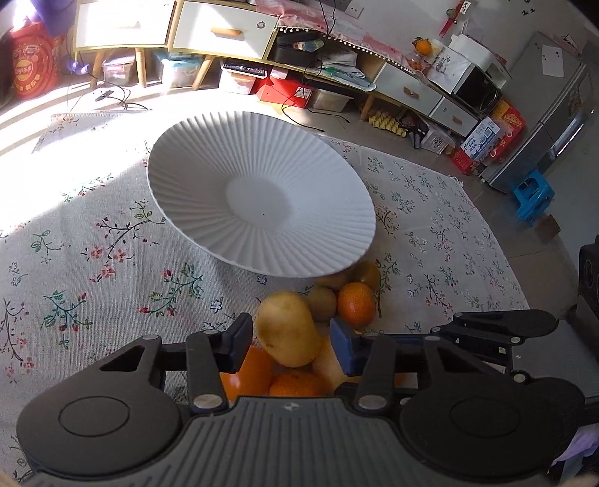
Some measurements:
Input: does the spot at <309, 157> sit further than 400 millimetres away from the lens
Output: Nope
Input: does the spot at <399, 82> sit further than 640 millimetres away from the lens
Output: Yep
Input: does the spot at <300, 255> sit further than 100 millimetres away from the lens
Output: Yep
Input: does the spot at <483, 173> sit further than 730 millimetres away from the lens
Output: Yep
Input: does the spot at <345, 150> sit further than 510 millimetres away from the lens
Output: Nope
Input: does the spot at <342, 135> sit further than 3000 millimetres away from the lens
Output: Nope
